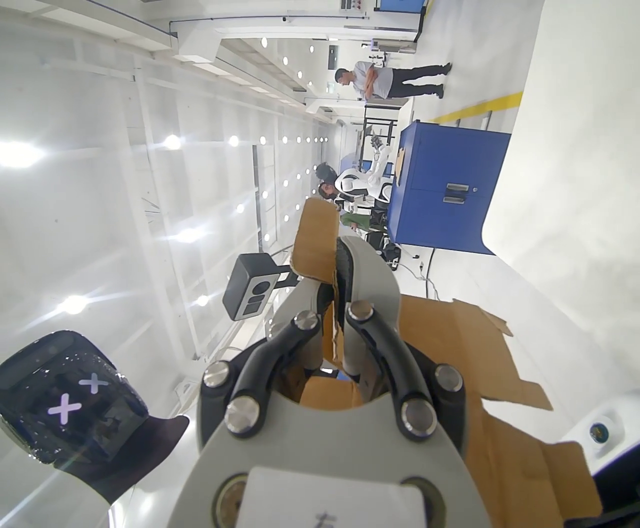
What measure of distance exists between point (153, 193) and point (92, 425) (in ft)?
12.737

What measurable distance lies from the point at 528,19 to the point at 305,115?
610.8cm

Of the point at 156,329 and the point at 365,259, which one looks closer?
the point at 365,259

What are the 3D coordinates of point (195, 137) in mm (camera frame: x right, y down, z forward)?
(-2312, -1889, 3899)

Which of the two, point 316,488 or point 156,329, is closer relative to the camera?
point 316,488

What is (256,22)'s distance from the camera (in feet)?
10.735

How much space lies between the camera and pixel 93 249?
261.3 centimetres

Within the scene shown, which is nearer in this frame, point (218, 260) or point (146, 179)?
point (146, 179)

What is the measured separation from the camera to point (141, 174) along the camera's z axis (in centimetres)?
311.4

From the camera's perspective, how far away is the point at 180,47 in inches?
127.68

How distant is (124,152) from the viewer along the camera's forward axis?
2891 millimetres

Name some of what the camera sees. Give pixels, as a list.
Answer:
- carton (450,339)

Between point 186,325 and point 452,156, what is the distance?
172.99 inches

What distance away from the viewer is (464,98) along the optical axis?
249.3cm

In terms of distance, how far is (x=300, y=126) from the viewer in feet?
22.462

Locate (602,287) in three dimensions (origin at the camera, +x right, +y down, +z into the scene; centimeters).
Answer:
(38.1, 5.5, 32.5)

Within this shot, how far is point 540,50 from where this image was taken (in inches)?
19.94

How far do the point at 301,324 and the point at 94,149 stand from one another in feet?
12.902
